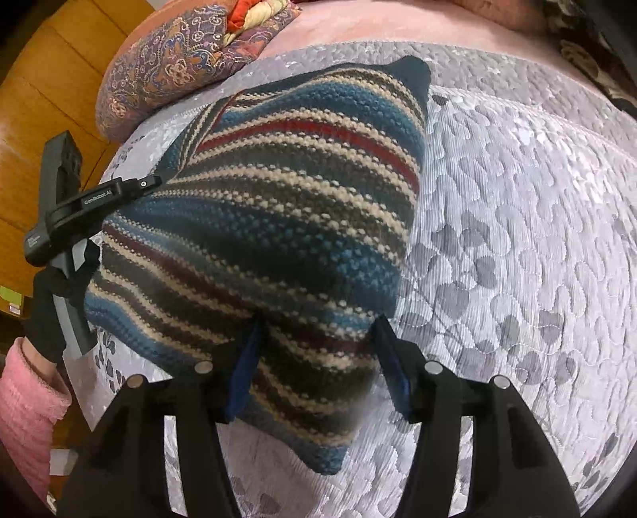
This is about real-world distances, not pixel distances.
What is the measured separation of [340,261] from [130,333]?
16.8cm

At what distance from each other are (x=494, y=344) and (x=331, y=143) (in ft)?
0.46

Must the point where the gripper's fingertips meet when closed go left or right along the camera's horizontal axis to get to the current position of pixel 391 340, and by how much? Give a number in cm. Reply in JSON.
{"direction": "right", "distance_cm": 2.8}

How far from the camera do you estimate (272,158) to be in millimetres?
111

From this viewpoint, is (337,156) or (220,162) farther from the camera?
(220,162)

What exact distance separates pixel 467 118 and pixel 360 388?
0.23m

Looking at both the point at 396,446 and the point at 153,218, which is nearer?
the point at 396,446

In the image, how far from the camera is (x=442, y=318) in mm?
125

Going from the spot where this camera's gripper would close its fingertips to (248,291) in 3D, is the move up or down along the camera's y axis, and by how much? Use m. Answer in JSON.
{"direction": "up", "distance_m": 0.023}

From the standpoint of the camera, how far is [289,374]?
0.10 metres

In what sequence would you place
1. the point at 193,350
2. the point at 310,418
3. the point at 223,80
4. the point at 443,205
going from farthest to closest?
1. the point at 223,80
2. the point at 443,205
3. the point at 193,350
4. the point at 310,418

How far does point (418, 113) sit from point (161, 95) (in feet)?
1.78

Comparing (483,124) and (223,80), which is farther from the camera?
(223,80)

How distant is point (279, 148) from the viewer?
11.3 cm

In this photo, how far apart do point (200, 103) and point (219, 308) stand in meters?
0.42

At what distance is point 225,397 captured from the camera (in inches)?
2.56

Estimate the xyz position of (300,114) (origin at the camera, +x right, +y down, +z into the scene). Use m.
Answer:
(-0.010, -0.080, 0.116)

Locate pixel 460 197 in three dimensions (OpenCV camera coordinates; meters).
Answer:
(0.098, -0.044, 0.145)

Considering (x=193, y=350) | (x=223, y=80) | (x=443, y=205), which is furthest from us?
(x=223, y=80)

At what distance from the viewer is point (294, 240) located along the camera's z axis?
9.8cm

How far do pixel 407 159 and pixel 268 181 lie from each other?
0.07 m

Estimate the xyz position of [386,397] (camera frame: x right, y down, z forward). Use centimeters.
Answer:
(3.9, 7.7, 12.0)

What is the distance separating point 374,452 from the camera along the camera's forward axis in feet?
0.36

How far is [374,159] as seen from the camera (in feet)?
0.35

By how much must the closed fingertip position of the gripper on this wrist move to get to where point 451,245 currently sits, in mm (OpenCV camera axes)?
(82, -46, 7)

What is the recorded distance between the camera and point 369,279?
0.10 metres

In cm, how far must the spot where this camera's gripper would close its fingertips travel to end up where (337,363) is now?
3.3
